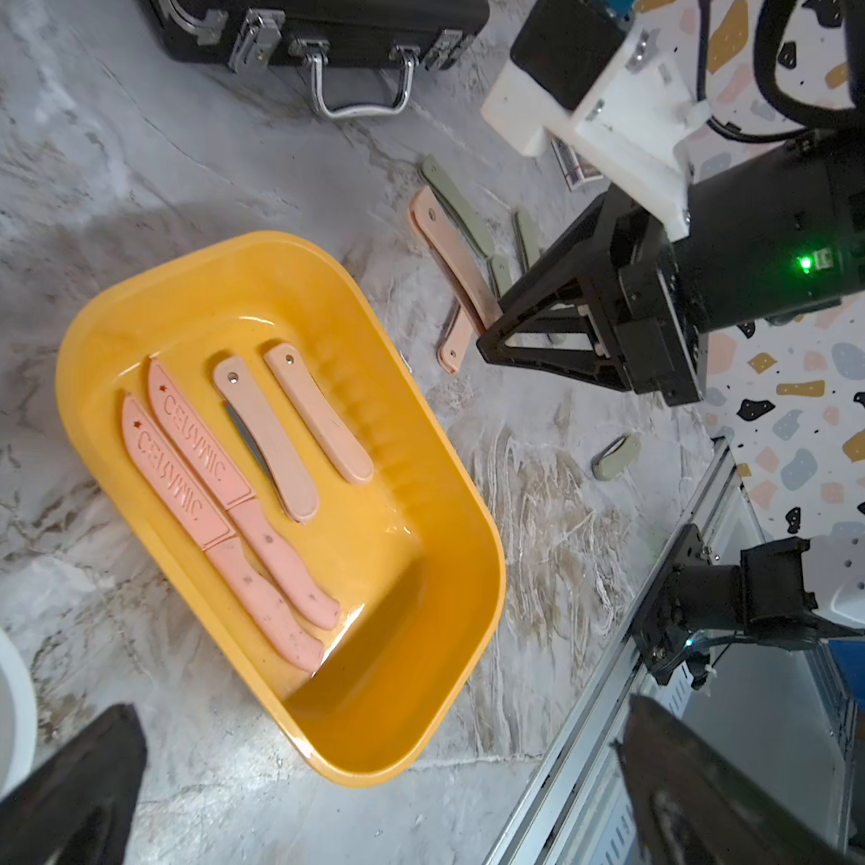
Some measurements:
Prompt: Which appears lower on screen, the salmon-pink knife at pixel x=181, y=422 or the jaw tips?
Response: In the photo, the jaw tips appear lower than the salmon-pink knife at pixel x=181, y=422.

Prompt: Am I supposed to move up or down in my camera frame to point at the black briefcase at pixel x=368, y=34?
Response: Move the hand up.

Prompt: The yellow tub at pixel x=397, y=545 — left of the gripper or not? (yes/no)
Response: no

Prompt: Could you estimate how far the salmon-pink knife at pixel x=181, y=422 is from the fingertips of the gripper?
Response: roughly 20.3 cm

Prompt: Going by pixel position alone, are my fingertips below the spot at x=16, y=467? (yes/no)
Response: Yes.

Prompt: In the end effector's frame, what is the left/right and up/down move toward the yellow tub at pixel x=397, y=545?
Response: It's 1.1 cm to the right and 11.7 cm down in the gripper's frame.

